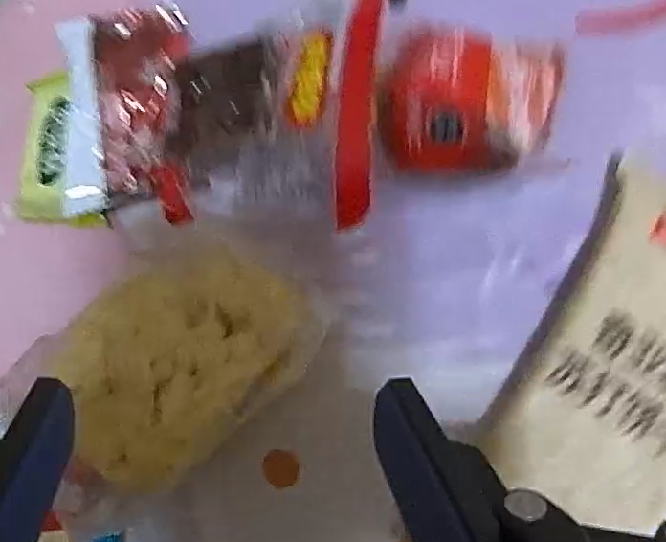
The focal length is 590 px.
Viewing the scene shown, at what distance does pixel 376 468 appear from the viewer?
170 mm

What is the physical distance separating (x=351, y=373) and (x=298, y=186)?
0.059m

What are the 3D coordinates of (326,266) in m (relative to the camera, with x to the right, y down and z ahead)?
(-0.002, -0.001, 0.185)

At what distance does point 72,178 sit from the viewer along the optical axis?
7.62 inches

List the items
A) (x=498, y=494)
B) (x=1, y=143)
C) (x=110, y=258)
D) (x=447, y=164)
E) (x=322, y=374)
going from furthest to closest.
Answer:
1. (x=1, y=143)
2. (x=110, y=258)
3. (x=322, y=374)
4. (x=447, y=164)
5. (x=498, y=494)

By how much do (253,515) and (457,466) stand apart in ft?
0.351

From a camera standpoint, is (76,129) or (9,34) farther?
(9,34)

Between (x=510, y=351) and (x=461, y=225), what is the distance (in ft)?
0.132

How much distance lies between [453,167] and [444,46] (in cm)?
3.4

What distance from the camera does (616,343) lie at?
14.3cm

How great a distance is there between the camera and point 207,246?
0.190m

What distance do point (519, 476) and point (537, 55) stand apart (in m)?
0.117

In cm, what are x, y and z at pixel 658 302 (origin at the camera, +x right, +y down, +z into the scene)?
(8.9, 0.9, 14.1)

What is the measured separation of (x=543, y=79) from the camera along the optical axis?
155 millimetres

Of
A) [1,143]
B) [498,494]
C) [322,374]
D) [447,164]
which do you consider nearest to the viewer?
[498,494]

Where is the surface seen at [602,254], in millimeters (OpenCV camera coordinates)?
(75, -4, 150)

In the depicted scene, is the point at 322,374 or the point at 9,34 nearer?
the point at 322,374

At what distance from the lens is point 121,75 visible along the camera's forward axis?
7.71 inches

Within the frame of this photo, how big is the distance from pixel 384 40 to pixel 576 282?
0.101m

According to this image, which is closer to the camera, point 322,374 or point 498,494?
point 498,494

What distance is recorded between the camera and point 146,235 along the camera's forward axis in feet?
0.679

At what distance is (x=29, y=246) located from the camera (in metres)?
0.225

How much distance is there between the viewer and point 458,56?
0.151 meters
